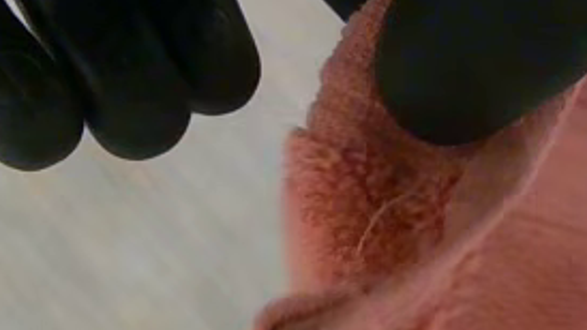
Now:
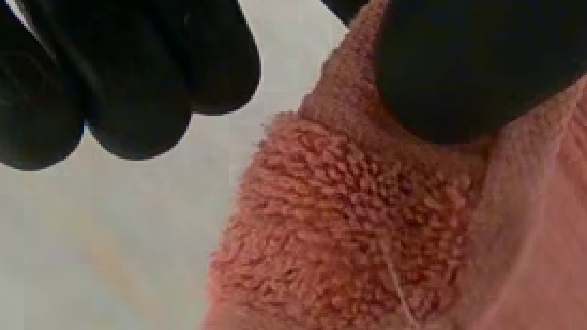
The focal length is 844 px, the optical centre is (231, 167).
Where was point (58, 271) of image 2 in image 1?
out of view
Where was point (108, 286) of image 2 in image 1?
out of view
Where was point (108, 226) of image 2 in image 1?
out of view
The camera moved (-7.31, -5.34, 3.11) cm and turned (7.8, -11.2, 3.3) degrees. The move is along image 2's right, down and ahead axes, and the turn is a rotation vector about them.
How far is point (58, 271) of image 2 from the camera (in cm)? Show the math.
Same point in image 1: out of view, so can't triangulate
Depth ≈ 56.0 cm
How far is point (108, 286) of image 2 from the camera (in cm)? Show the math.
Same point in image 1: out of view, so can't triangulate
Depth ≈ 55.2 cm
